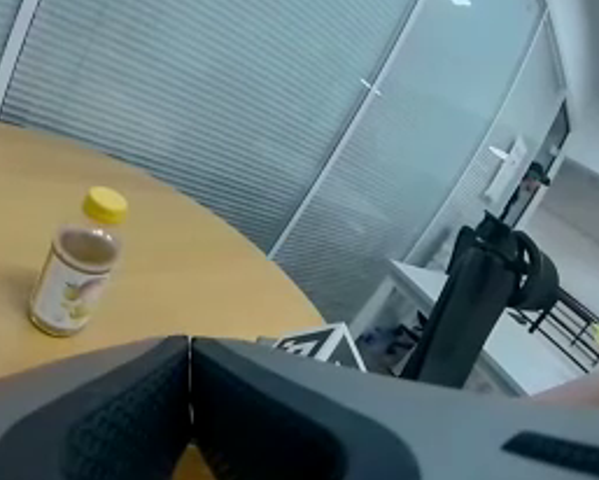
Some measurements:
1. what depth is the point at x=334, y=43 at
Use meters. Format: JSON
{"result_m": 1.047}
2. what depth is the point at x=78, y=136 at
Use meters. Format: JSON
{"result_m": 0.758}
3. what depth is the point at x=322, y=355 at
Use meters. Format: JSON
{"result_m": 0.251}
